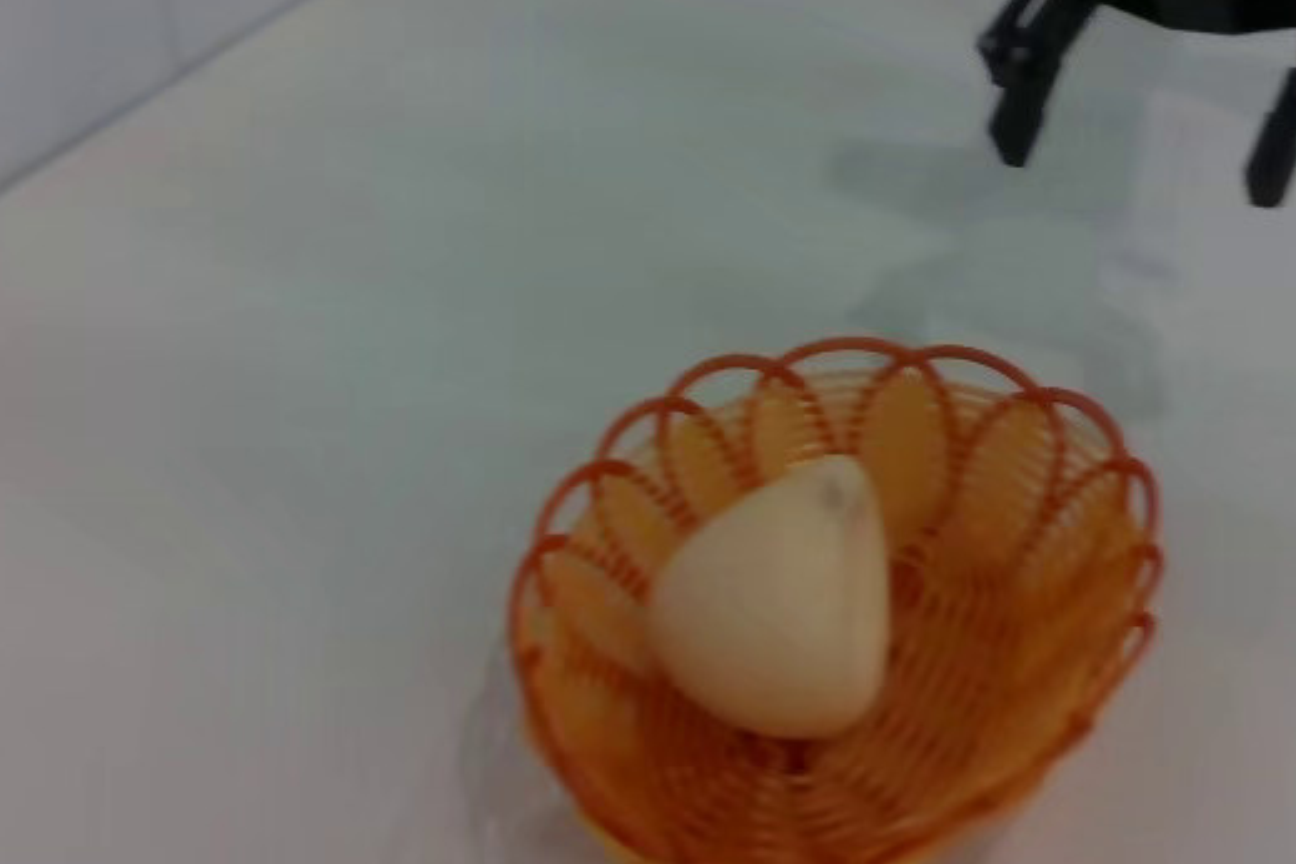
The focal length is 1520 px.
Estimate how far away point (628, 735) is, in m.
0.337
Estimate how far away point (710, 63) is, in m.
0.673
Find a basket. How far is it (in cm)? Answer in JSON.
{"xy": [1020, 500], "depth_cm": 39.0}
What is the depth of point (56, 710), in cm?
36.5
